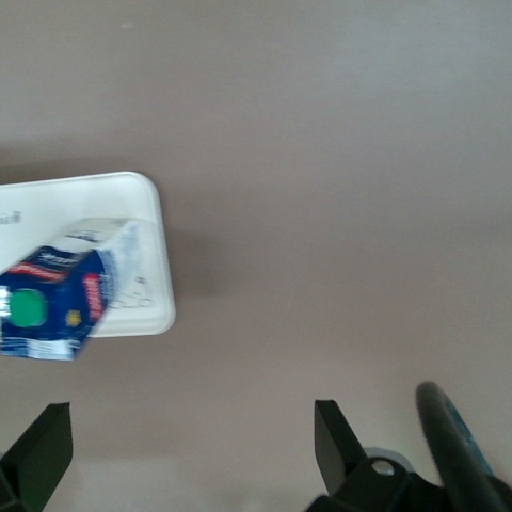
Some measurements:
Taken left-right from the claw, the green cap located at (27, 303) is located 15.1 centimetres to the left.
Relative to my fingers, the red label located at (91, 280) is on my left.
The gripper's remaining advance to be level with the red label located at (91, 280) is 23.9 centimetres.
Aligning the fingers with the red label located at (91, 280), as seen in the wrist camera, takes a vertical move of 1.1 centimetres up.
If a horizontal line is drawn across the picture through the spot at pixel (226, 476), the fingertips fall above it.
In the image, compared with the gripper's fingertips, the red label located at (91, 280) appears higher.
